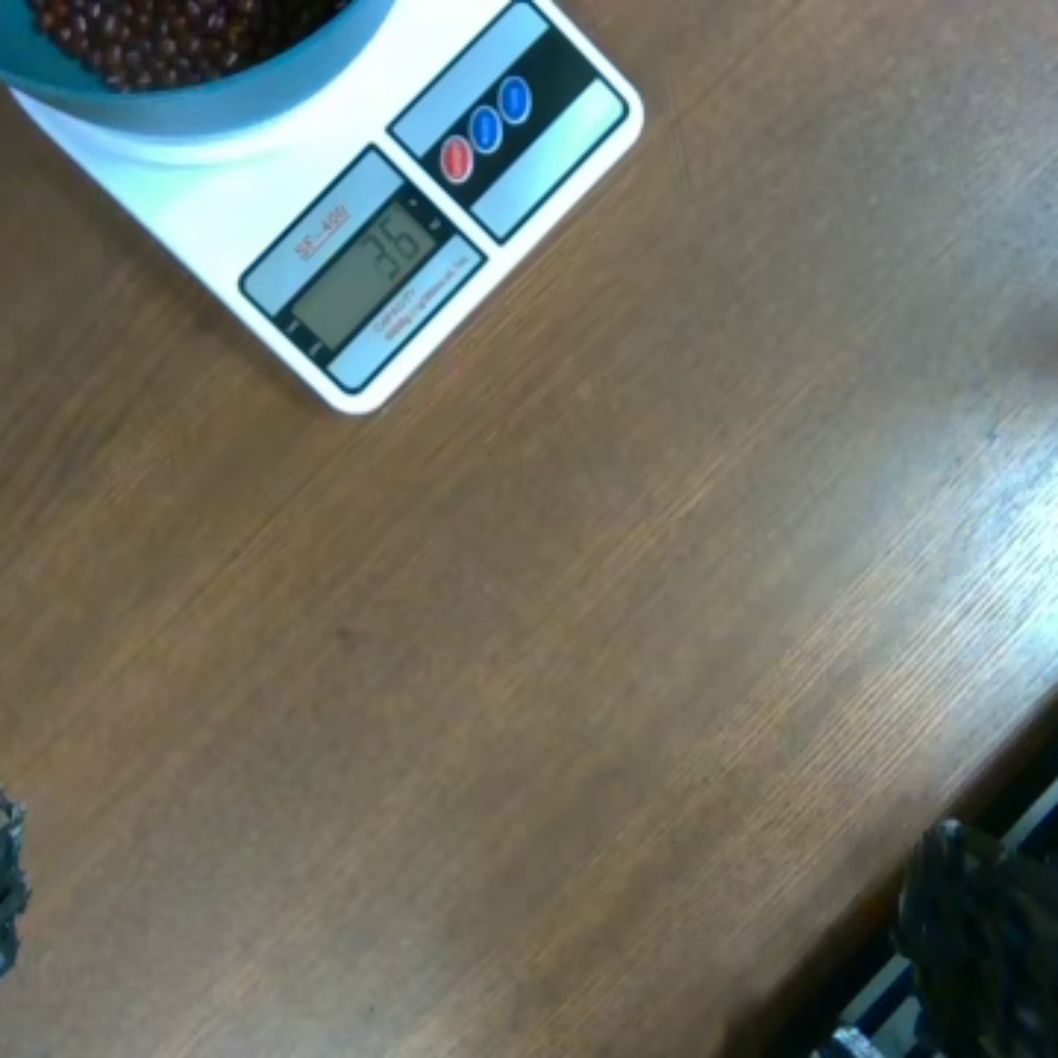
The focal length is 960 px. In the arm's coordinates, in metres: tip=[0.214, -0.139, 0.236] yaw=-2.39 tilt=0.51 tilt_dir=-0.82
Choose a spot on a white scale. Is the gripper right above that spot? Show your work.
White scale: pixel (351, 236)
Spot straight below the gripper: (477, 661)
Error right in the image ≈ -0.043 m
Error up in the image ≈ 0.146 m
Image right, in the arm's axes = (cos(yaw), sin(yaw)) = (cos(-2.39), sin(-2.39)) = (-0.731, -0.683)
Image up, in the arm's axes = (-sin(yaw), cos(yaw)) = (0.683, -0.731)
Move = error right × image right + error up × image up = -0.043 × (-0.731, -0.683) + 0.146 × (0.683, -0.731) = (0.131, -0.077) m
New position = tip + move = (0.214, -0.139) + (0.131, -0.077) = (0.345, -0.216) m
Distance to move = √(0.131² + (-0.077)²) = 0.152 m
Lined up (within 0.02 m)? 0.152 ≥ 0.02, so no
